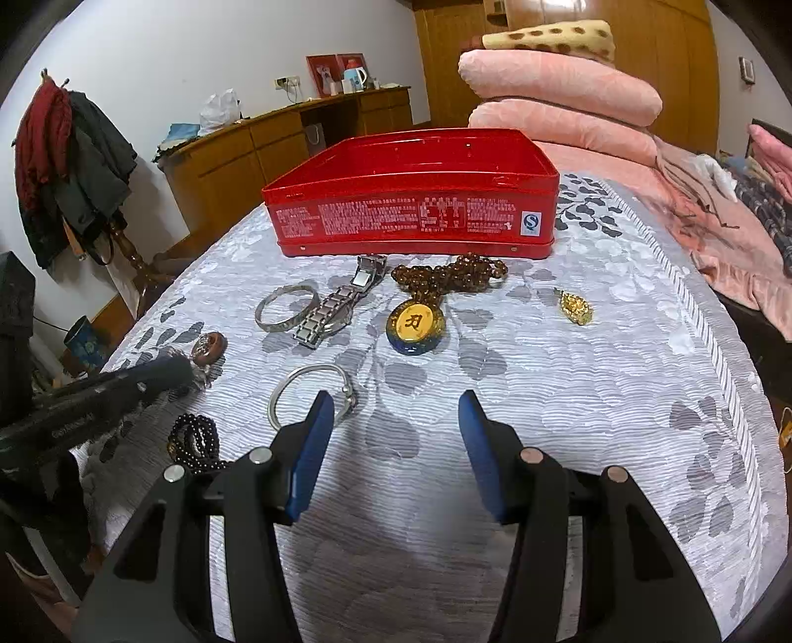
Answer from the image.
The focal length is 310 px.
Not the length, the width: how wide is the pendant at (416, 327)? ~3.4 centimetres.
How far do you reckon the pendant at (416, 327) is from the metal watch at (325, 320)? ~5.7 centimetres.
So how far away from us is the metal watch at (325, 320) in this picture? ~18.6 centimetres.
